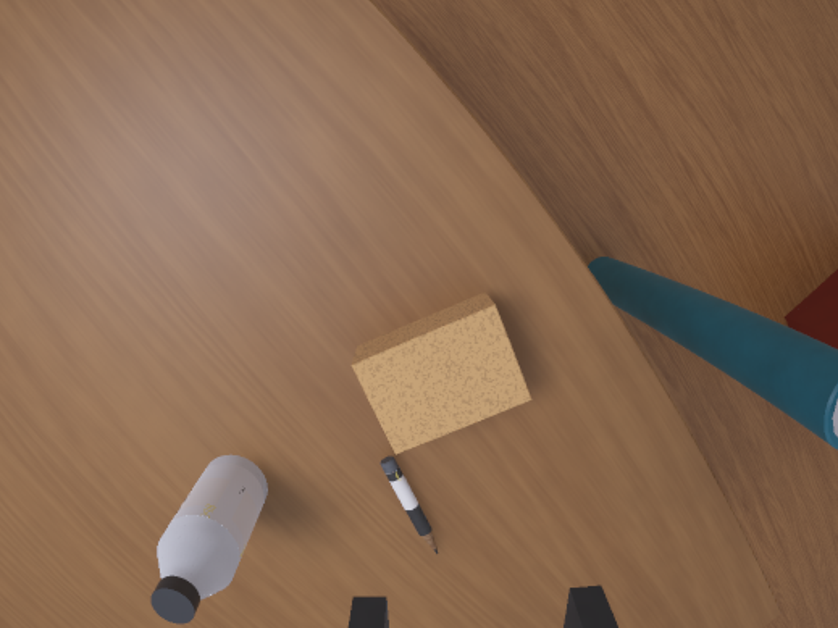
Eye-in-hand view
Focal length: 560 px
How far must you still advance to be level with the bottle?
Looks like 20.0 centimeters.

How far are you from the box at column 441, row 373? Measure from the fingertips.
It's 26.8 centimeters.

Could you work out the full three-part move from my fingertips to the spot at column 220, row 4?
About 16.0 centimeters to the left, 24.4 centimeters up and 31.1 centimeters forward.

